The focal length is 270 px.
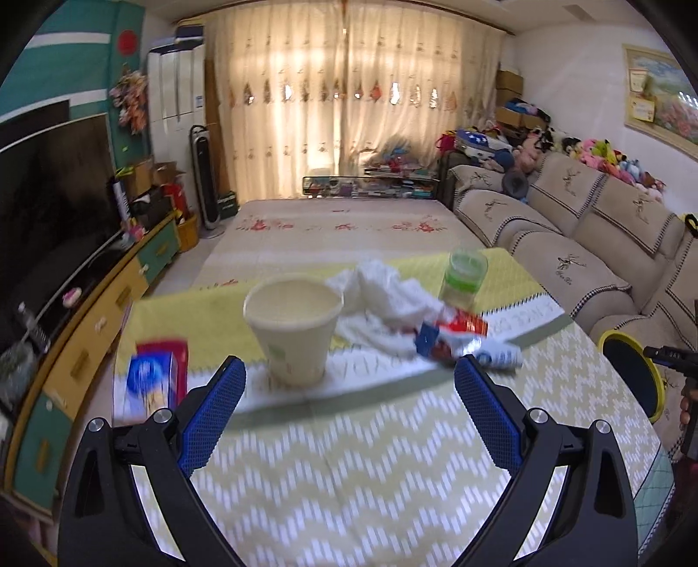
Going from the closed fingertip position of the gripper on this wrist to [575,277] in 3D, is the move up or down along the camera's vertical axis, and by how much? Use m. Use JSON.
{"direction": "up", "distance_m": 0.082}

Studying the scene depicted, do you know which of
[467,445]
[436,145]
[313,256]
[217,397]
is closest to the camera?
[217,397]

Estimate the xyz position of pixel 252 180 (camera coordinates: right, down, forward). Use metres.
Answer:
(-0.951, -1.079, 2.444)

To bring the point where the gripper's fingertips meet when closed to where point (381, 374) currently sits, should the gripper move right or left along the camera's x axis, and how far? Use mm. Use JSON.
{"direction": "right", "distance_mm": 34}

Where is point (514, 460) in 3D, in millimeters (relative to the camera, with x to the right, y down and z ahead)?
(48, 49, 53)

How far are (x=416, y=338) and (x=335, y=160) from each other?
2647mm

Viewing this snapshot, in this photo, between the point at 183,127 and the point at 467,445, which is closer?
the point at 467,445

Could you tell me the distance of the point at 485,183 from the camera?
1782 millimetres

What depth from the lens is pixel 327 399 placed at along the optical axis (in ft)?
0.75

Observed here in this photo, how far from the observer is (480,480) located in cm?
15.8

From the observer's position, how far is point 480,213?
162.3 cm

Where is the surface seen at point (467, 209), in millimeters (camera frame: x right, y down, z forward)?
(895, -582, 1788)

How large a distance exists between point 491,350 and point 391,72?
2738 millimetres

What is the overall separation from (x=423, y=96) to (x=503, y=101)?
89.5 cm

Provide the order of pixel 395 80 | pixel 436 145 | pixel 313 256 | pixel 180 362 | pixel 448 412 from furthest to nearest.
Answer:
pixel 436 145 → pixel 395 80 → pixel 313 256 → pixel 180 362 → pixel 448 412

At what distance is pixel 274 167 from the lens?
2405 millimetres

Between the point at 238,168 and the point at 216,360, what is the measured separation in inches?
103.20

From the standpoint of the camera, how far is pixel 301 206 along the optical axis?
2134 millimetres

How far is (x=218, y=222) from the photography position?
2.14 metres

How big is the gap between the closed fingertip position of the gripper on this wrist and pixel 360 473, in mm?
117

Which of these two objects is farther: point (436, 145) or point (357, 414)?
point (436, 145)

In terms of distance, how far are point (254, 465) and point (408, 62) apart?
2.95 meters

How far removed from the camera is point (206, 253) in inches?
70.86

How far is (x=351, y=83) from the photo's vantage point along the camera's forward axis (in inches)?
79.73

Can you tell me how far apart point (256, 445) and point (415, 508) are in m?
0.14

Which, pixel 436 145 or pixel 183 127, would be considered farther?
pixel 436 145

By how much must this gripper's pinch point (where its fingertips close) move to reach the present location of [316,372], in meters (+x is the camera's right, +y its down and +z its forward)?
(-0.027, 0.041, 0.103)
